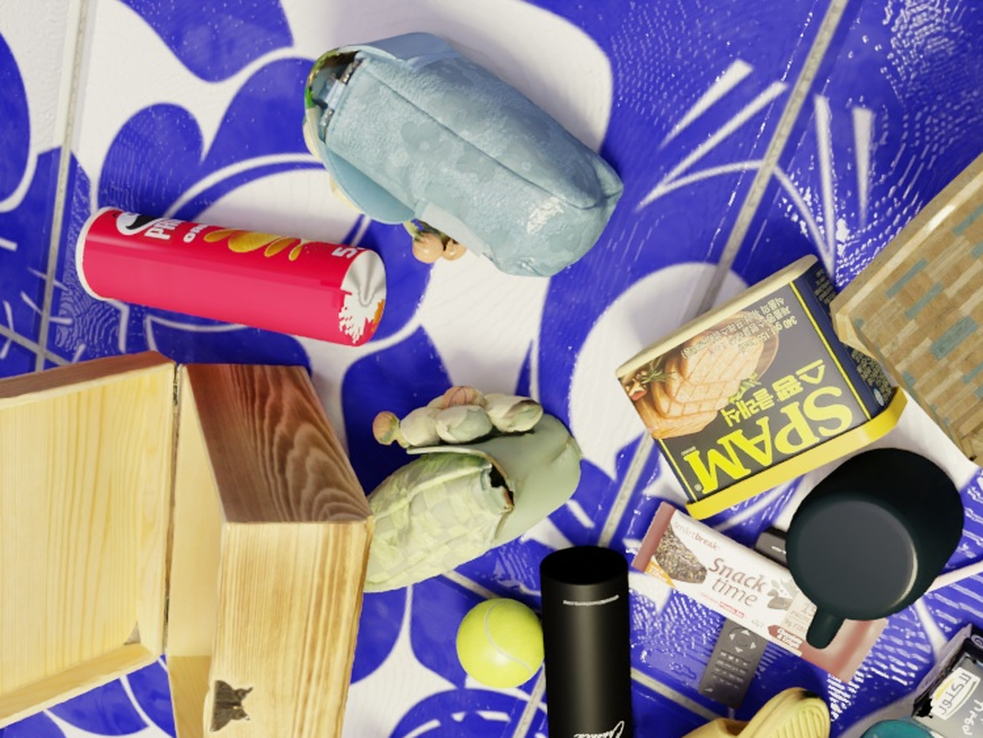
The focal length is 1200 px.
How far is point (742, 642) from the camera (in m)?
0.80
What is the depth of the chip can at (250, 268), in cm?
86.1
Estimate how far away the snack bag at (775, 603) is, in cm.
78.2
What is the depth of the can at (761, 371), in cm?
71.9
